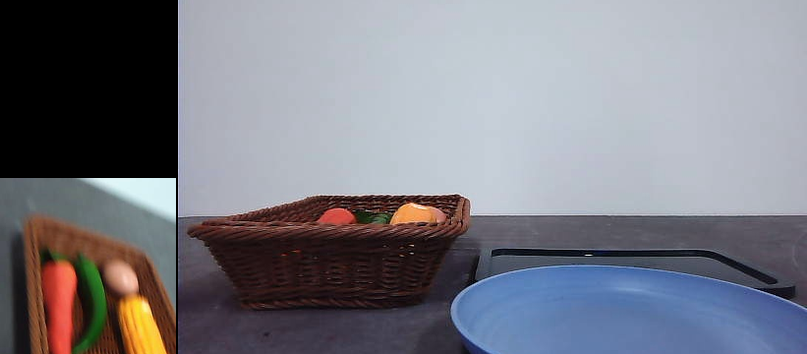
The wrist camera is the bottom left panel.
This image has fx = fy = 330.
Prompt: how far away is the corn seen at column 143, row 334 from the camera in this shot
In cm, please.
Response: That's 38.7 centimeters.

Prompt: What is the depth value of pixel column 63, row 238? In cm, please.
Response: About 47.1 centimeters.

Prompt: How far is pixel column 3, row 299 from me, looking through this camera? In cm, please.
Response: Somewhere near 41.1 centimeters.

Prompt: Depth reading at the green pepper seen at column 91, row 304? In cm, please.
Response: 41.8 centimeters or so.

Prompt: What's the distance to the long red-orange vegetable seen at column 58, row 311 from the camera position? In cm, please.
Response: It's roughly 37.4 centimeters from the lens.

Prompt: how far away is the green pepper seen at column 91, row 304 from the long red-orange vegetable seen at column 58, row 311
In cm, please.
Response: Somewhere around 5.7 centimeters.

Prompt: Where along the depth axis is pixel column 47, row 194, counting from the camera? In cm, please.
Response: The depth is 64.6 centimeters.

